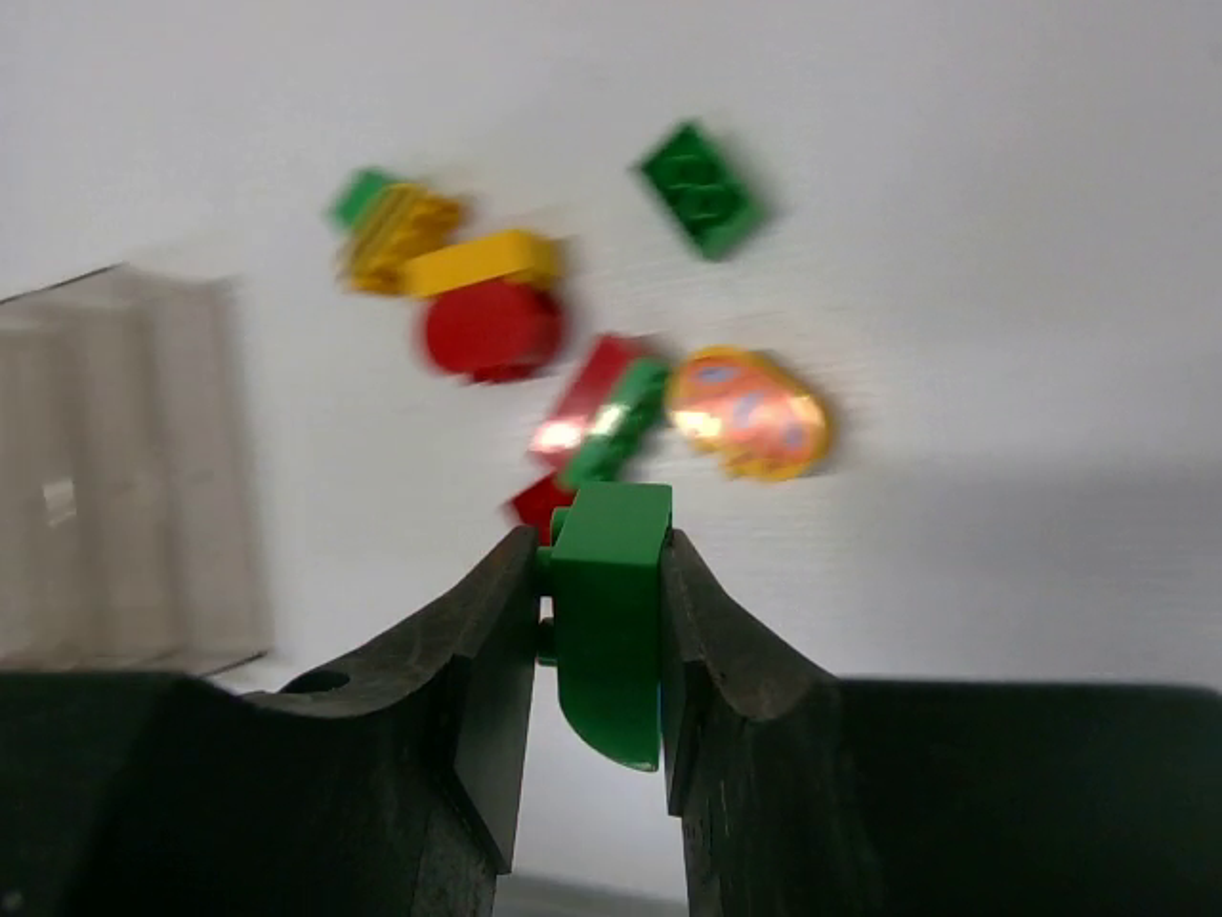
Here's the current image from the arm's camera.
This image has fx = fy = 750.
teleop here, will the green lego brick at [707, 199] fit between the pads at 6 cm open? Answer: yes
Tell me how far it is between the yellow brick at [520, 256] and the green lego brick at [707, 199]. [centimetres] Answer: They're about 8.4 cm apart.
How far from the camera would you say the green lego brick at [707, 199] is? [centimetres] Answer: I'd estimate 30.1 cm.
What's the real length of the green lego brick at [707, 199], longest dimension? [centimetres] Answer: Roughly 5.1 cm at its longest.
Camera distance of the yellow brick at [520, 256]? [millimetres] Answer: Looks like 324 mm.
